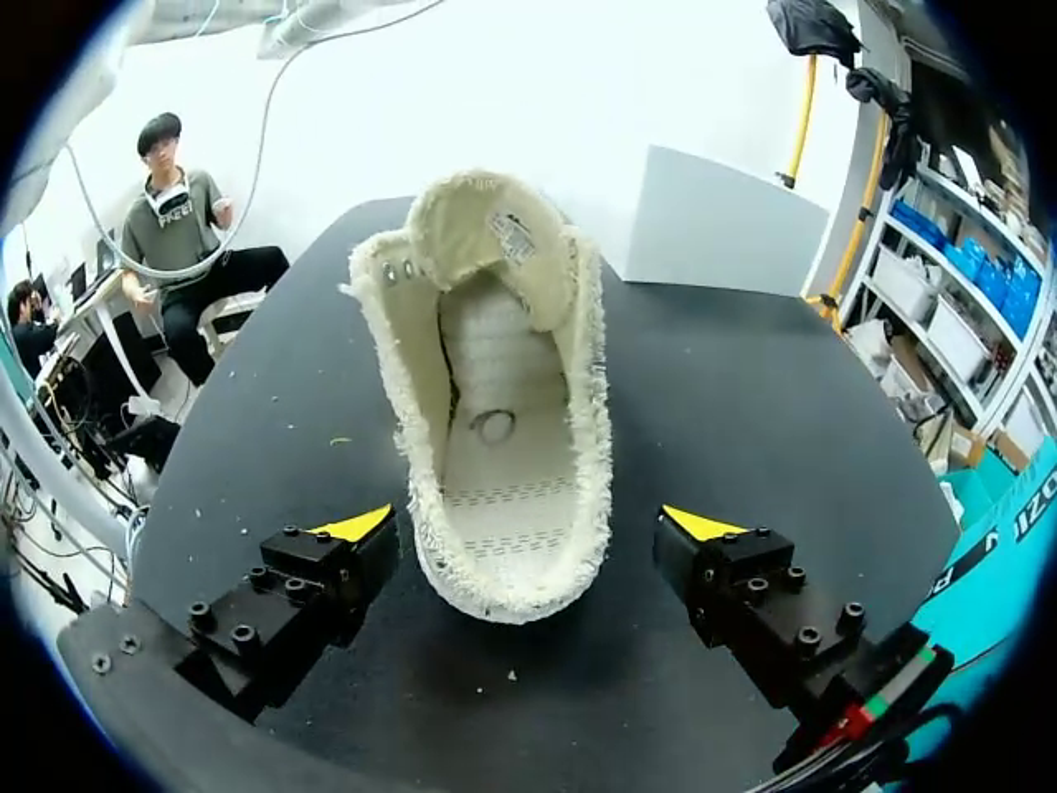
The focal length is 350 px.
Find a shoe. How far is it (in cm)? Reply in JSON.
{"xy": [479, 296], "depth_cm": 16.8}
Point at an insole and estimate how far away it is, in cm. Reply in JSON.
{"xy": [507, 466], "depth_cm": 15.9}
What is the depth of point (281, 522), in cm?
13.2
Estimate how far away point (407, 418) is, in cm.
11.4
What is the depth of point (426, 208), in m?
0.122
